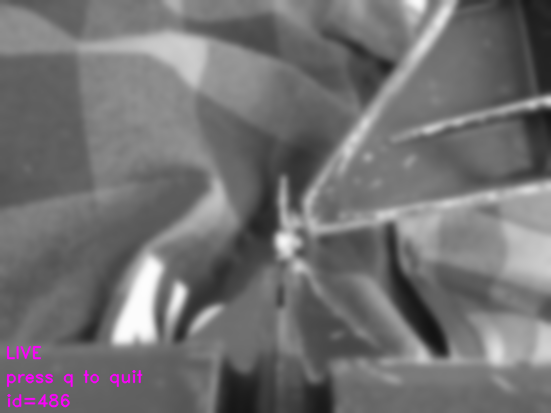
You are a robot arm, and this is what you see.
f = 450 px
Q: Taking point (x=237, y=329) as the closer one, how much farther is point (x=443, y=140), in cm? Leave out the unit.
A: 4.1
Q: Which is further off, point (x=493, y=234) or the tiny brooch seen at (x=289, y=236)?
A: point (x=493, y=234)
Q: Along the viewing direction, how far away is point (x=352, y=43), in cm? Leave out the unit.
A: 20.8
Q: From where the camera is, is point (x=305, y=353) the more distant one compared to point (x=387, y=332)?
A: no
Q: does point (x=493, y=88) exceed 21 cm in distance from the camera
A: no
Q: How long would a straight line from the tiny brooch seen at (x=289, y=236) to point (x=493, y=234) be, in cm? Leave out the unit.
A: 13.6
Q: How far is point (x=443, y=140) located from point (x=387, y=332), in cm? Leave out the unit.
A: 7.1
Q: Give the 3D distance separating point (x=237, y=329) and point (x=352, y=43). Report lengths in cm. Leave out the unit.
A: 16.2
